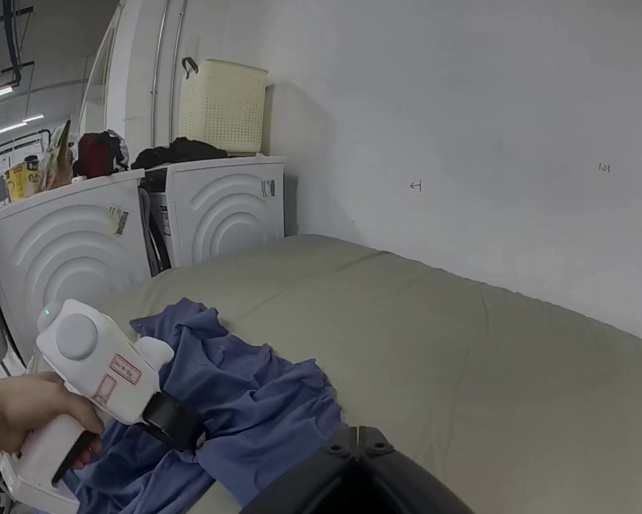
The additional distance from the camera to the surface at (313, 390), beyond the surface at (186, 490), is 0.13 metres.
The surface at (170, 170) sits 0.90 metres from the camera.
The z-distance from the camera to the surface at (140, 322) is 0.53 metres.
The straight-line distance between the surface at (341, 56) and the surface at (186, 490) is 1.46 metres.
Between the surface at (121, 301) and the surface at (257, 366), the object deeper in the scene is the surface at (121, 301).
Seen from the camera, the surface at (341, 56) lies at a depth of 1.11 metres.
